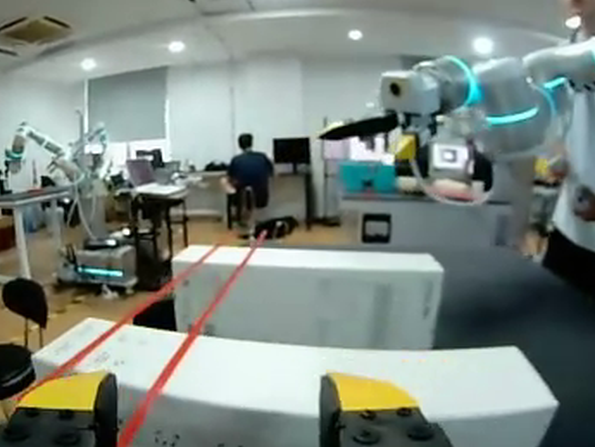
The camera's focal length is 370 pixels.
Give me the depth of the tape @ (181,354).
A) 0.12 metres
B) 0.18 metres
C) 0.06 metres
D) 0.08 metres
B)

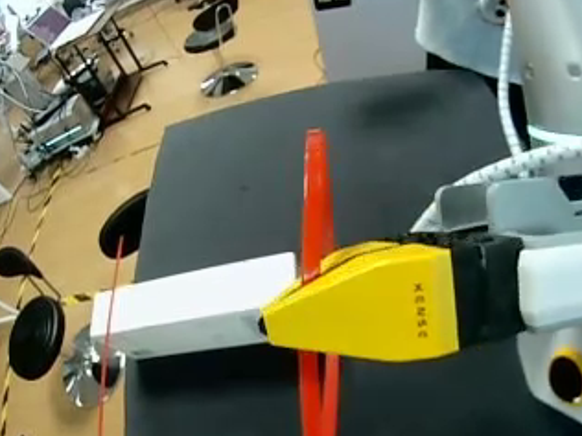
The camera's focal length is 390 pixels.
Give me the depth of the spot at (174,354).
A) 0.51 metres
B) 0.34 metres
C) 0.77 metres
A)

